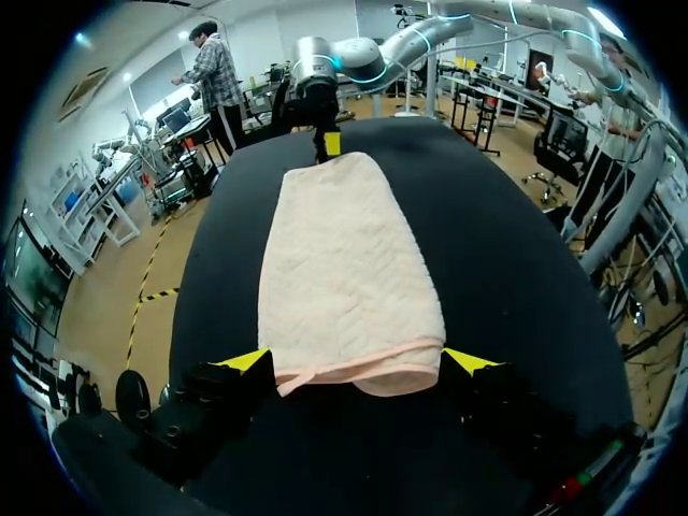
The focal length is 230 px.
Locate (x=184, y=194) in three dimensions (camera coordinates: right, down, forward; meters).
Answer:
(-1.650, -0.703, 1.705)

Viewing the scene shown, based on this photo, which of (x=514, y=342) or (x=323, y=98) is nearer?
(x=514, y=342)

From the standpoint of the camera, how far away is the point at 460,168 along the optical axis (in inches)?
16.37

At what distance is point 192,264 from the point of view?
32.0 cm

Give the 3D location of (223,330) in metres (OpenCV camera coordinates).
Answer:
(-0.165, 0.082, 0.248)

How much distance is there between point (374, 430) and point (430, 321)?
11.9cm

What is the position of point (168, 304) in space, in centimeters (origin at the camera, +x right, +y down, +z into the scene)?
(-123.3, 26.1, 113.9)

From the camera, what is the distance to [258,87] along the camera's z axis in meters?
2.10

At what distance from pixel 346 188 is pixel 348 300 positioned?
0.18 meters

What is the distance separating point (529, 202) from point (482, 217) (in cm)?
15.4

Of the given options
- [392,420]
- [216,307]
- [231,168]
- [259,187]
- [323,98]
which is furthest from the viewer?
[231,168]

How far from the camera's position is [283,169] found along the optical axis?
0.46 meters

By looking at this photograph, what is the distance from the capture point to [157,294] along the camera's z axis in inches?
47.04

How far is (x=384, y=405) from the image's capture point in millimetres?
190

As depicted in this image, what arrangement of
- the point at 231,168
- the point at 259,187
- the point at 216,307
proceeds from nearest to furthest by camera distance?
the point at 216,307 < the point at 259,187 < the point at 231,168

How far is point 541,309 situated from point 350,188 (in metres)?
0.33

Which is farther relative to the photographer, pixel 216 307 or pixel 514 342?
pixel 216 307

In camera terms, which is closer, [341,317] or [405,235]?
[341,317]

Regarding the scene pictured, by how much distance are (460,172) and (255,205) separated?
1.358 ft

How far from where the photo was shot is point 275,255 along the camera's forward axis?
284 millimetres

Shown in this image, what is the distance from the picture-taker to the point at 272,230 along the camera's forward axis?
31.2 centimetres

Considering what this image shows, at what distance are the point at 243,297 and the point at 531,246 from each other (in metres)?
0.44

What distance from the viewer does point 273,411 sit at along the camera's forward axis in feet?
0.63
